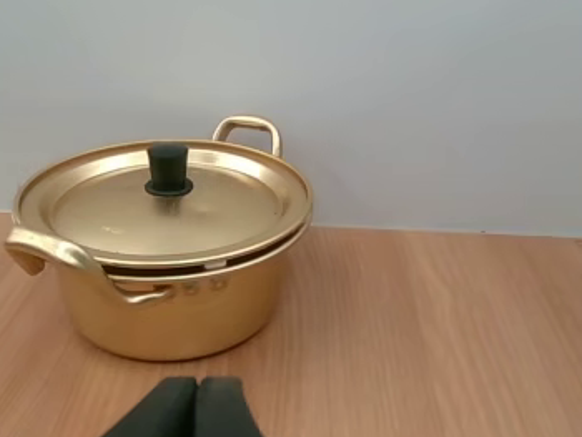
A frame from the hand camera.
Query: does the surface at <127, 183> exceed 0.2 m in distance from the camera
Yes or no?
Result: yes
